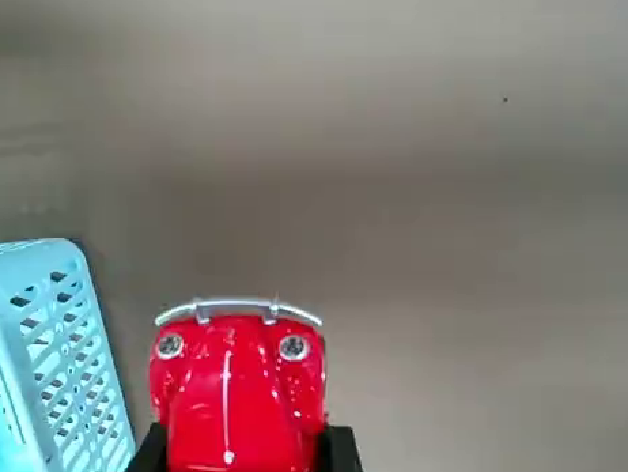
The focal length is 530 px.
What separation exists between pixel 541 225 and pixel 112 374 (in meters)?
0.420

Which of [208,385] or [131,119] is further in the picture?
[131,119]

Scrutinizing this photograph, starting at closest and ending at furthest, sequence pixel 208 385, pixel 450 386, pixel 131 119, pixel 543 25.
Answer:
pixel 208 385, pixel 543 25, pixel 131 119, pixel 450 386

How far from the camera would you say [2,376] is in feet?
1.057

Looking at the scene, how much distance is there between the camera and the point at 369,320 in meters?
0.486

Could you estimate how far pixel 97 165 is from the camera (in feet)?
1.543

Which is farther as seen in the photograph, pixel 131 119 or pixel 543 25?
pixel 131 119

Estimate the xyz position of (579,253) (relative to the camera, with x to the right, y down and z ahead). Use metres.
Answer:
(0.224, 0.016, 0.458)

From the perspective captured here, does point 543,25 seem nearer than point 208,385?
No

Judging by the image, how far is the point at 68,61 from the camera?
45.1 cm

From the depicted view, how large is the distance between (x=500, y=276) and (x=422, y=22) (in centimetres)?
21.9

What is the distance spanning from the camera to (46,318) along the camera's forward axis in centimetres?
39.8

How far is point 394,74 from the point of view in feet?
1.428

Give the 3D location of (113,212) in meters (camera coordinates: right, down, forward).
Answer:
(-0.185, -0.021, 0.480)

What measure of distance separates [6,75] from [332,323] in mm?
365

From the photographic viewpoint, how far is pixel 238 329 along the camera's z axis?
131mm

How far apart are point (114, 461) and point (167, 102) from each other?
1.125 feet

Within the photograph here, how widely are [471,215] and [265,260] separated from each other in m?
0.182

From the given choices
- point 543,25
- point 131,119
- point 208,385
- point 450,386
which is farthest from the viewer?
point 450,386

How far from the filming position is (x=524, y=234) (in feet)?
1.501

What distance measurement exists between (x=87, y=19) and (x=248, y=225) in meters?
0.216

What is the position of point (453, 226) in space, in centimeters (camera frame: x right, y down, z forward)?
(11.8, -0.7, 46.1)

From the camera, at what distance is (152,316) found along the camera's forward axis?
0.501 meters
